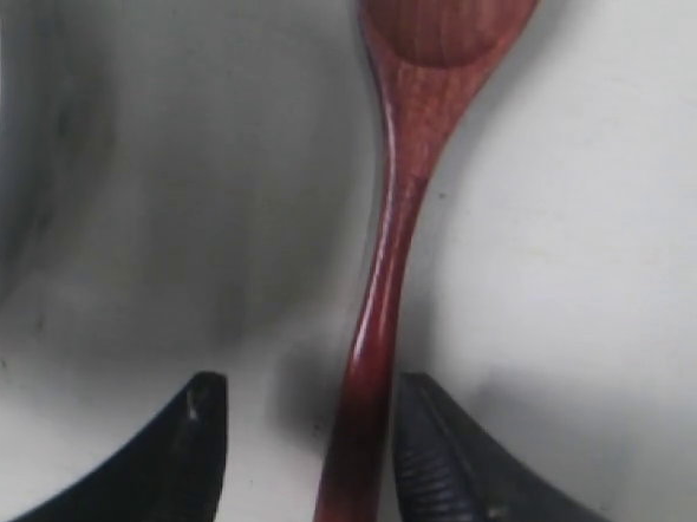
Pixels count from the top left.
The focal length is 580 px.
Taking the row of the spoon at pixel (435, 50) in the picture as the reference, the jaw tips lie below it.
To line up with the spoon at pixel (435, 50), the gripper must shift right.
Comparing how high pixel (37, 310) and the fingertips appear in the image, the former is higher.
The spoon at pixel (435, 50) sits 4.8 inches from the camera.
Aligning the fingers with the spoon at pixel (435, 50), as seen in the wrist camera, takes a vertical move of 2.8 inches up.
